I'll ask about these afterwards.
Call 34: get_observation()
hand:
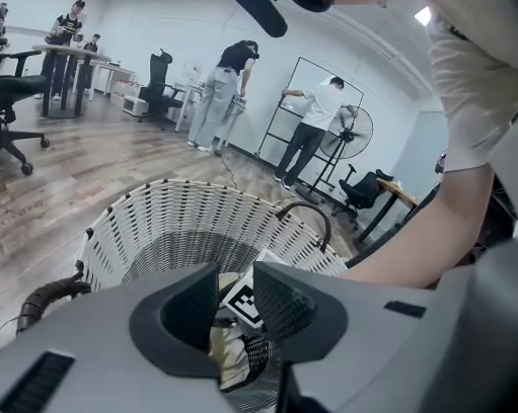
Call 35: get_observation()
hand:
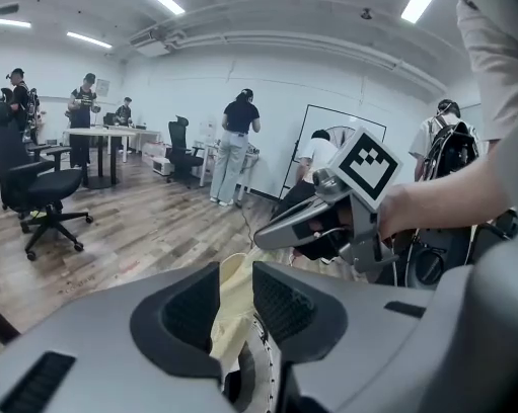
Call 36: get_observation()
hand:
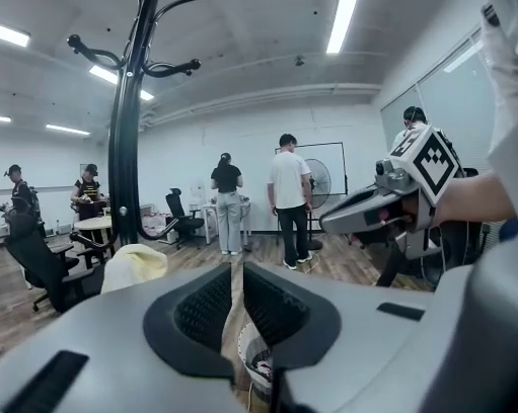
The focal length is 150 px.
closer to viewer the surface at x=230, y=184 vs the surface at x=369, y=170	The surface at x=230, y=184
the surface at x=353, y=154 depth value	2.8 metres
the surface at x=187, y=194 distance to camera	3.3 metres
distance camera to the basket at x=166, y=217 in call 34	0.3 metres
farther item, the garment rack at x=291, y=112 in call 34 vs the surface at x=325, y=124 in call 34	The garment rack at x=291, y=112 in call 34
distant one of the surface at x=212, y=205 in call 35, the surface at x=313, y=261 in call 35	The surface at x=212, y=205 in call 35
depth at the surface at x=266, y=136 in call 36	3.0 metres
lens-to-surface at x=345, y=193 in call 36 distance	2.6 metres
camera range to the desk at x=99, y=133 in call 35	1.0 metres
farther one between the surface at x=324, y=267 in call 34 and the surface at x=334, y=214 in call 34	The surface at x=334, y=214 in call 34
